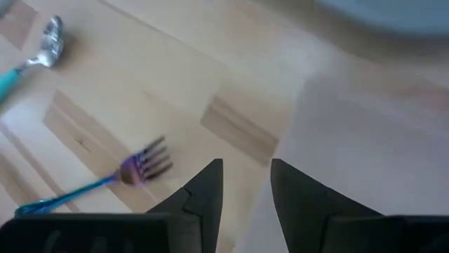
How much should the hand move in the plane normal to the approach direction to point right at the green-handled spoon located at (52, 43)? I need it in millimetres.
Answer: 169 millimetres left, 56 millimetres up
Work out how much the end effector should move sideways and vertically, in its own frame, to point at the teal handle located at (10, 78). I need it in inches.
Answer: 9.1 inches left, 0.9 inches up
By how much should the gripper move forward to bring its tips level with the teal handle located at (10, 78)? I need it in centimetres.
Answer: 13.8 centimetres
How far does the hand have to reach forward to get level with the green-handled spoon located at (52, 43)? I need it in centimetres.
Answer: 12.4 centimetres
